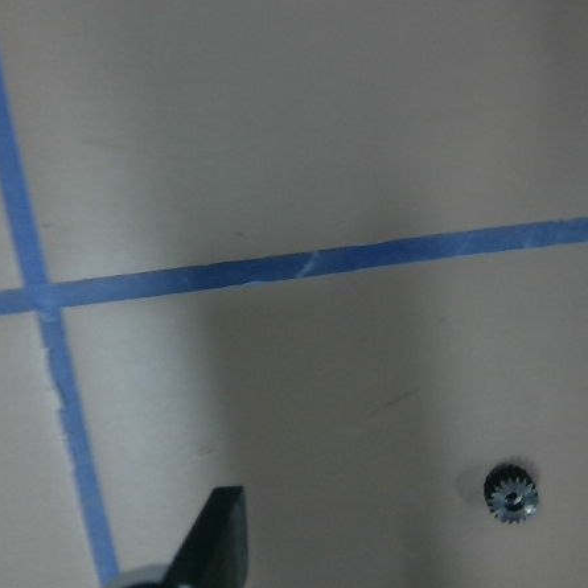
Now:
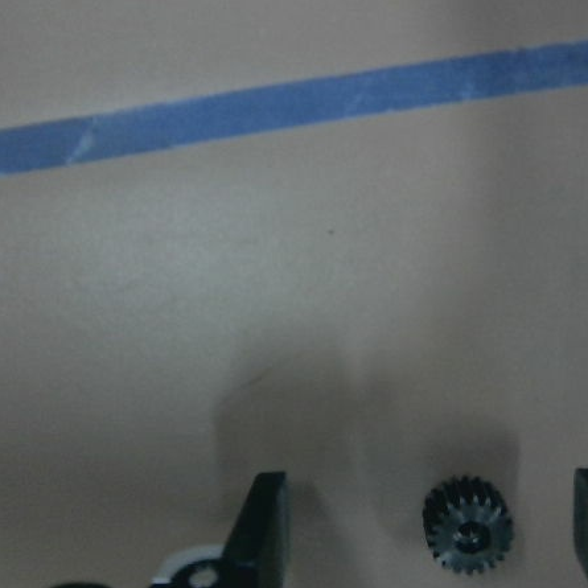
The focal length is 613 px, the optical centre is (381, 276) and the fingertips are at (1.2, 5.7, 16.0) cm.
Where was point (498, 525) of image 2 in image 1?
[530, 495]
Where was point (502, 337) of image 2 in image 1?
[538, 384]
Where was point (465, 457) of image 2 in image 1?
[511, 454]
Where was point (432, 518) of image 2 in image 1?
[490, 489]
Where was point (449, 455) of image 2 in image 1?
[502, 452]
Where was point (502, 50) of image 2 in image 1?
[550, 221]
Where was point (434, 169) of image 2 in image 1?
[505, 286]
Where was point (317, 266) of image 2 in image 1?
[433, 339]
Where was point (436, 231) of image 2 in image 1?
[503, 321]
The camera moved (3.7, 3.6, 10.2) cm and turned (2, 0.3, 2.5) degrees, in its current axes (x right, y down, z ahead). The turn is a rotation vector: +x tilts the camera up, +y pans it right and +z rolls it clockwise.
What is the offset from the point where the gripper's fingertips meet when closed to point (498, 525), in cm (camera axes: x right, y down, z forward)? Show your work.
Same point in image 1: (530, 495)
Lens distortion: small
With the camera's turn undone = (530, 495) rotated by (-2, -0.3, -2.5) degrees = (539, 512)
Shift in x = 539 - 498 = 41 px
Pixels from centre = 539 - 381 = 158 px
Depth = (focal length * move right - pixels from centre * move ahead) / shift = (613 * 3.7 - 158 * 10.2) / 41 = (2268.1 - 1611.6) / 41 = 656.5 / 41 = 16.0 cm
Right of the camera = (x - centre x) * depth / focal length = (498 - 381) * 16.0 / 613 = 3.1 cm
Down from the camera = (y - centre y) * depth / focal length = (525 - 276) * 16.0 / 613 = 6.5 cm
Offset = (right, down, depth) - fingertips = (3.1, 6.5, 16.0) - (1.2, 5.7, 16.0) = (1.9, 0.8, 0.0) cm
Is that point where the fingertips would close? yes
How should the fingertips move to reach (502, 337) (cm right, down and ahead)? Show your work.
Same point in image 1: (538, 384)
Lens distortion: small
With the camera's turn undone = (538, 384) rotated by (-2, -0.3, -2.5) degrees = (541, 399)
Shift in y = 399 - 337 = 62 px
Pixels from centre = 399 - 276 = 123 px
Depth = (focal length * move down - pixels from centre * move ahead) / shift = (613 * 3.6 - 123 * 10.2) / 62 = (2206.8 - 1254.6) / 62 = 952.2 / 62 = 15.4 cm
Right of the camera = (x - centre x) * depth / focal length = (502 - 381) * 15.4 / 613 = 3.0 cm
Down from the camera = (y - centre y) * depth / focal length = (337 - 276) * 15.4 / 613 = 1.5 cm
Offset = (right, down, depth) - fingertips = (3.0, 1.5, 15.4) - (1.2, 5.7, 16.0) = (1.8, -4.2, -0.6) cm
Is that point where the fingertips would close? no
